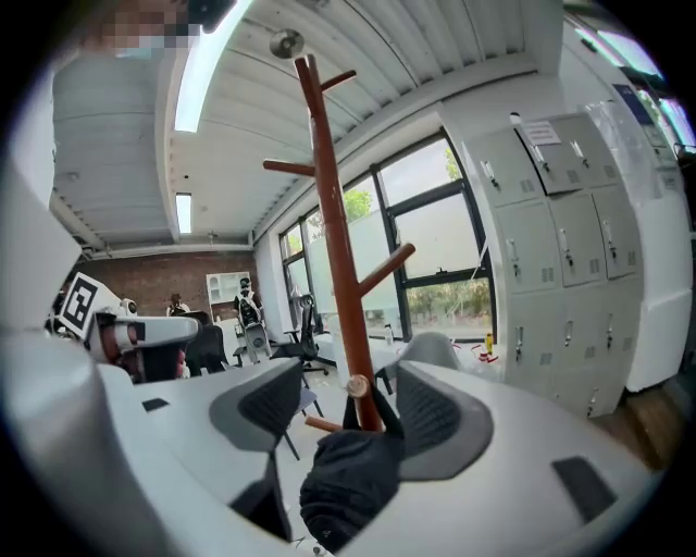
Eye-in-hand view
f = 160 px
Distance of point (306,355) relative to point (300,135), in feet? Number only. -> 8.6
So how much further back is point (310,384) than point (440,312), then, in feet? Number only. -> 1.2
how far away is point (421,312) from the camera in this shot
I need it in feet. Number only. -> 5.6
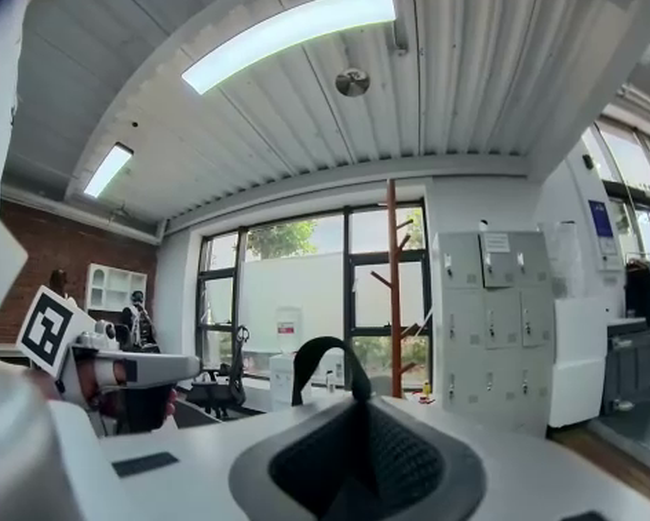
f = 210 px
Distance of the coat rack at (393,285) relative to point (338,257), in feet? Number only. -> 6.2
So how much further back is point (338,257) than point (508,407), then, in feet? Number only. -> 5.4
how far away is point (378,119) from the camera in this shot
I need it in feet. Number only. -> 5.7
